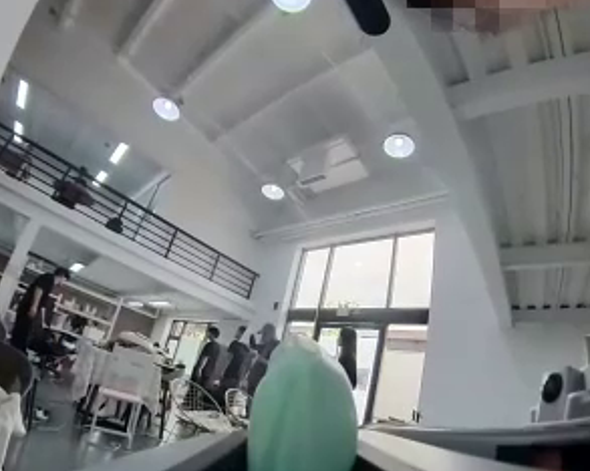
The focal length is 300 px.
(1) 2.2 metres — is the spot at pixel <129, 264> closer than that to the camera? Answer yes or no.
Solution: No
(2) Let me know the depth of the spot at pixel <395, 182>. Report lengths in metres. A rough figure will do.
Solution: I'd say 5.6 metres.
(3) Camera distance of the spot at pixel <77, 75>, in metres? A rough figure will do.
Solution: Its depth is about 4.6 metres.
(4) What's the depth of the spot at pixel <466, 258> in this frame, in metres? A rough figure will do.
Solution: Roughly 4.5 metres.
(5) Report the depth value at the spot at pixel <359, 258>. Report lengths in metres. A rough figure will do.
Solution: Around 6.0 metres.
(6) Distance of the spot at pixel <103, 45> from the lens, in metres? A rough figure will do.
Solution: I'd estimate 4.7 metres.
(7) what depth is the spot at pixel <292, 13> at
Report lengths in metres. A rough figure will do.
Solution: Depth: 3.9 metres.
